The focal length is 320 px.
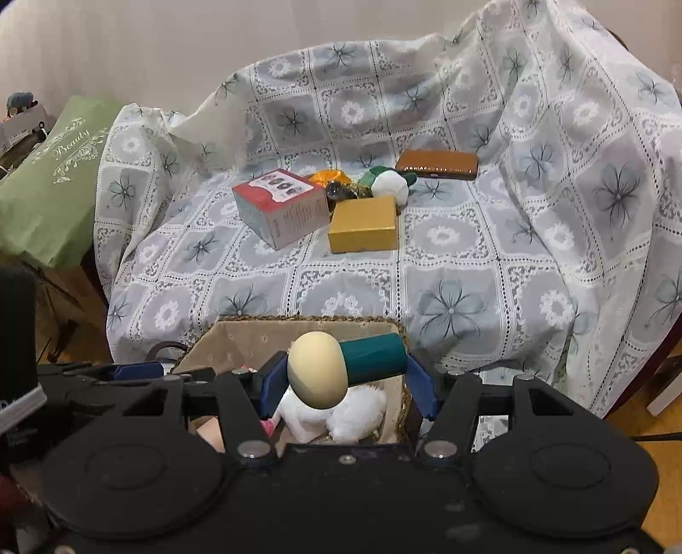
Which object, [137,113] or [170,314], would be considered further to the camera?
[137,113]

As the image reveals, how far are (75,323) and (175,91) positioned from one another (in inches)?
58.86

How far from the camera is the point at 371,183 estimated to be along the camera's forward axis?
0.472m

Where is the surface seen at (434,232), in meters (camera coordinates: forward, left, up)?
(0.430, -0.117, 0.074)

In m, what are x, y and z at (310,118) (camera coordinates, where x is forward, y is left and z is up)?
(0.578, 0.077, 0.335)

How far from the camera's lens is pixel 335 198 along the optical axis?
45.6cm

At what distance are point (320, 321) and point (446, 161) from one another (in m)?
0.395

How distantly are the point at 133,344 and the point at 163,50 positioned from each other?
26.17 inches

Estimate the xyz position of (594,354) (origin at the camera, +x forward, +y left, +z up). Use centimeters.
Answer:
(26.8, -26.6, -7.4)

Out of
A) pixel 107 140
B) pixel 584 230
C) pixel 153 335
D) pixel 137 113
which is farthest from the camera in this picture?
pixel 137 113

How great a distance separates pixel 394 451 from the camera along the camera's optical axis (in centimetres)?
5.8

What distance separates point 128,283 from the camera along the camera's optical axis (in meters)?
0.477

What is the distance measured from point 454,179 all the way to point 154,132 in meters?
0.650

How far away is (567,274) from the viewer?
32.7cm

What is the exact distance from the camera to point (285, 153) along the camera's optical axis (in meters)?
0.658

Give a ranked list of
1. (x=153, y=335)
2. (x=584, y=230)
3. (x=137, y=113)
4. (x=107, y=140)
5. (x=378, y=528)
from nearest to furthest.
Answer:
1. (x=378, y=528)
2. (x=584, y=230)
3. (x=153, y=335)
4. (x=107, y=140)
5. (x=137, y=113)

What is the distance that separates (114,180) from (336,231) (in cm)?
46.5

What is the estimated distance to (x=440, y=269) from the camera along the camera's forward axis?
36.5 cm

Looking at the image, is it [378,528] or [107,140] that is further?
[107,140]

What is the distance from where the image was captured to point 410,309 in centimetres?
34.8

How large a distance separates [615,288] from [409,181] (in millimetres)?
352

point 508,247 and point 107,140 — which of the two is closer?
point 508,247

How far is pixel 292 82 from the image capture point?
0.543 m
